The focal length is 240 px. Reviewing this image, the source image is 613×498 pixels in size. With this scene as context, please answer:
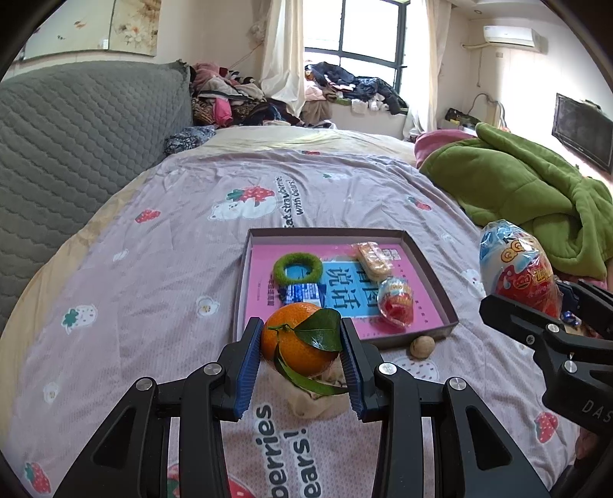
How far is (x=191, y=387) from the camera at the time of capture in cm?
6.4

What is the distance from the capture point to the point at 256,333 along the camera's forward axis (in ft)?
0.34

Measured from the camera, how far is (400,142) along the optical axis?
130.4cm

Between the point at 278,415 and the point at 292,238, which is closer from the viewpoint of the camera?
the point at 278,415

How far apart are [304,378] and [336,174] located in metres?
0.68

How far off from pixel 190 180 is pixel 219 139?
2.234ft

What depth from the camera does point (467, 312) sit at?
0.31 m

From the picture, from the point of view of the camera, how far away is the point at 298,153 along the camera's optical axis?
0.85 m

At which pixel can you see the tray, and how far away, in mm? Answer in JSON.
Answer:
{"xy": [421, 269], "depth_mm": 375}

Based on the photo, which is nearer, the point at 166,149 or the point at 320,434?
the point at 320,434

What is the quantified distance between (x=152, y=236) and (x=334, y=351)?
1.509 ft

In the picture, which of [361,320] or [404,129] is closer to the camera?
[361,320]

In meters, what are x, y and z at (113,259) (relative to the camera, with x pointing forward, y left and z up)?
(0.352, 0.368, 0.007)

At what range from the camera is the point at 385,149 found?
1.09 m

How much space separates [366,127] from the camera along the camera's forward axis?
241.6cm

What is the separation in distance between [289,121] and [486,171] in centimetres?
183.7

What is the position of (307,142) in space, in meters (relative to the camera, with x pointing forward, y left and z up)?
(1.060, -0.025, 0.591)

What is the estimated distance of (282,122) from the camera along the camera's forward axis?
5.379ft
